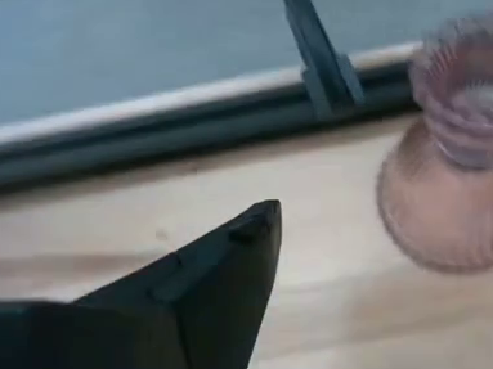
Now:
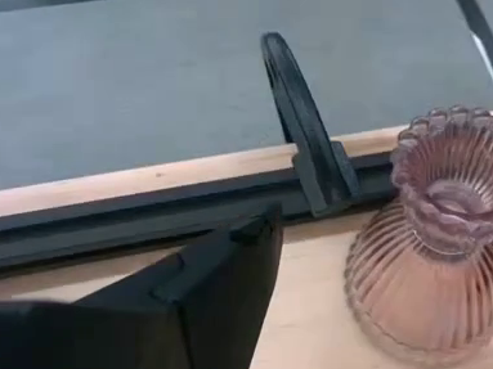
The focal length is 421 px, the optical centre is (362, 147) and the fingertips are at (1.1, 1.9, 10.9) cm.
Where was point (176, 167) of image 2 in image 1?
[197, 89]
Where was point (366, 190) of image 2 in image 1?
[371, 98]
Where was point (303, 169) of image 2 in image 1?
[310, 82]
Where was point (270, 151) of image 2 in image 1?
[284, 69]
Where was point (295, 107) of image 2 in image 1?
[301, 24]
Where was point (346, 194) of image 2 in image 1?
[350, 102]
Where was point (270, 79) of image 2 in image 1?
out of view
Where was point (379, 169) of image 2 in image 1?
[388, 80]
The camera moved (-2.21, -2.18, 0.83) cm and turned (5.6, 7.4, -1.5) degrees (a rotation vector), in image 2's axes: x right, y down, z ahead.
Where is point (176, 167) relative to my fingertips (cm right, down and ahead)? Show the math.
Match in image 1: (197, 89)
Lens distortion: small
Without the rotation = (197, 89) rotated by (-5.6, -7.4, 1.5) degrees = (134, 123)
Shift in y = 123 - 167 = -44 px
Pixels from centre = 123 - 147 = -24 px
Depth = (focal length * move down - pixels from centre * move ahead) / shift = (421 * (-2.18) - (-24) * 0.83) / (-44) = (-917.78 - (-19.92)) / (-44) = -897.86 / (-44) = 20.4 cm
Right of the camera = (x - centre x) * depth / focal length = (176 - 362) * 20.4 / 421 = -9.0 cm
Down from the camera = (y - centre y) * depth / focal length = (167 - 147) * 20.4 / 421 = 1.0 cm
From the fingertips = (right, down, depth) - fingertips = (-9.0, 1.0, 20.4) - (1.1, 1.9, 10.9) = (-10.1, -0.9, 9.5) cm
Is that point where the fingertips would close? no
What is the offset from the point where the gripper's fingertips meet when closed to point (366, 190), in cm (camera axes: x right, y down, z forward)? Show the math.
Match in image 1: (371, 98)
Lens distortion: small
Without the rotation = (371, 98) rotated by (-5.6, -7.4, 1.5) degrees = (317, 139)
Shift in y = 139 - 190 = -51 px
Pixels from centre = 139 - 147 = -8 px
Depth = (focal length * move down - pixels from centre * move ahead) / shift = (421 * (-2.18) - (-8) * 0.83) / (-51) = (-917.78 - (-6.64)) / (-51) = -911.14 / (-51) = 17.9 cm
Right of the camera = (x - centre x) * depth / focal length = (366 - 362) * 17.9 / 421 = 0.2 cm
Down from the camera = (y - centre y) * depth / focal length = (190 - 147) * 17.9 / 421 = 1.8 cm
From the fingertips = (right, down, depth) - fingertips = (0.2, 1.8, 17.9) - (1.1, 1.9, 10.9) = (-0.9, -0.1, 7.0) cm
Is that point where the fingertips would close? no
